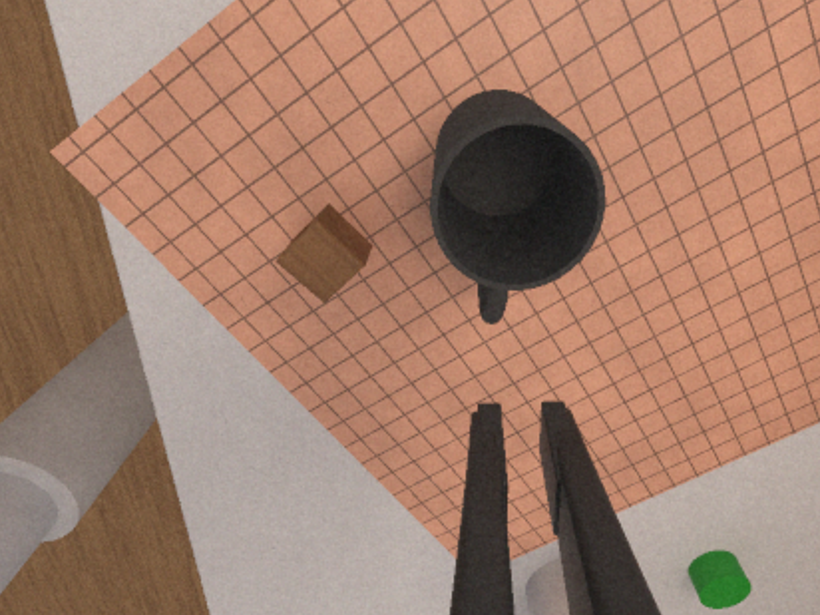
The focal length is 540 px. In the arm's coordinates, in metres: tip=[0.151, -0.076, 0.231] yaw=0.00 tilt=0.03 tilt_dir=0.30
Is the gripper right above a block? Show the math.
Block: pixel (325, 253)
Where the gripper would land: (477, 194)
Gap right in the picture: about -0.087 m
Gap up in the picture: about -0.021 m
Picture right, in the arm's axes = (cos(yaw), sin(yaw)) = (cos(0.00), sin(0.00)) = (1.000, 0.000)
Picture up, in the arm's axes = (-sin(yaw), cos(yaw)) = (0.000, 1.000)
Move = gap right * picture right + gap up * picture up = -0.087 * (1.000, 0.000) + (-0.021) * (0.000, 1.000) = (-0.087, -0.021) m
Goal = tip + move = (0.151, -0.076) + (-0.087, -0.021) = (0.064, -0.097) m
Length of the move = sqrt((-0.087)^2 + (-0.021)^2) = 0.089 m
Lined up (within 0.02 m)? 0.089 >= 0.02, so no
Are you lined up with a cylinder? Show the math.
Cylinder: pixel (719, 580)
Where the gripper would land: (477, 194)
Gap right in the picture: about 0.206 m
Gap up in the picture: about -0.346 m
Picture right, in the arm's axes = (cos(yaw), sin(yaw)) = (cos(0.00), sin(0.00)) = (1.000, 0.000)
Picture up, in the arm's axes = (-sin(yaw), cos(yaw)) = (0.000, 1.000)
Move = gap right * picture right + gap up * picture up = 0.206 * (1.000, 0.000) + (-0.346) * (0.000, 1.000) = (0.206, -0.346) m
Goal = tip + move = (0.151, -0.076) + (0.206, -0.346) = (0.357, -0.422) m
Length of the move = sqrt(0.206^2 + (-0.346)^2) = 0.403 m
Lined up (within 0.02 m)? 0.403 >= 0.02, so no
